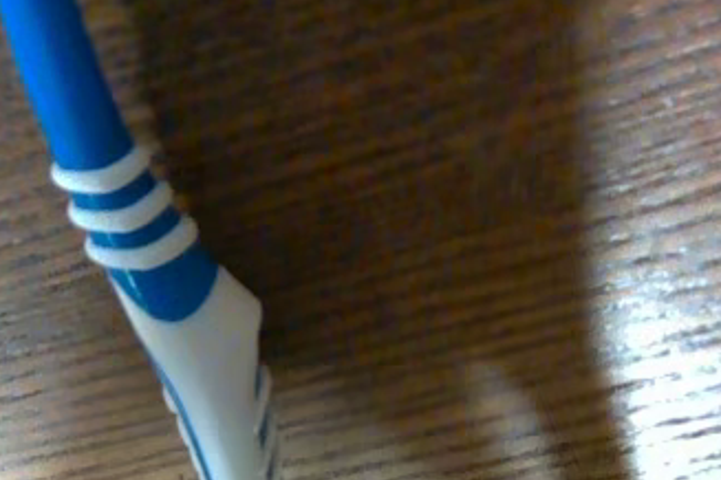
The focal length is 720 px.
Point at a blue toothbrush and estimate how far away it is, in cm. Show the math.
Position in the image: (195, 313)
Endpoints: (144, 343), (254, 299)
Span in the image = √((254 − 144)² + (343 − 299)²) = 118 px
True span ≈ 1.1 cm
Distance from the camera = focal length × true span ÷ span in the image = 720 × 1.1 ÷ 118 = 6.7 cm
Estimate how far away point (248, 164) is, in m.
0.068
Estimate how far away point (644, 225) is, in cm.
7.1
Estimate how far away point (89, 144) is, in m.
0.055
